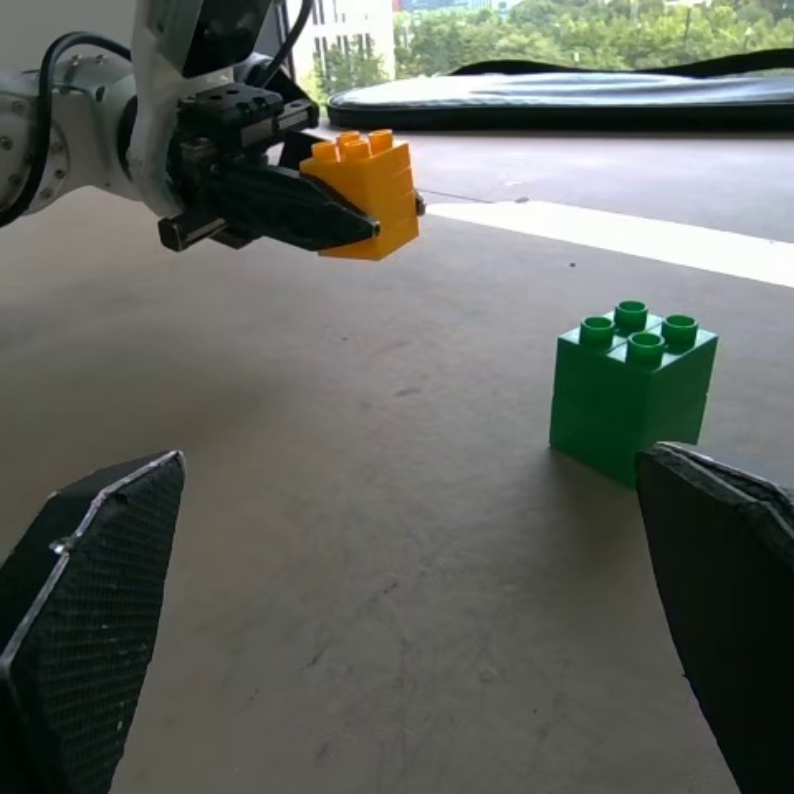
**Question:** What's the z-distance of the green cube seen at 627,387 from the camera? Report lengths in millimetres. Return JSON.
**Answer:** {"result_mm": 180}

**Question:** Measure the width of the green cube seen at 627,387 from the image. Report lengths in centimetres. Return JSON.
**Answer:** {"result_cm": 4.4}

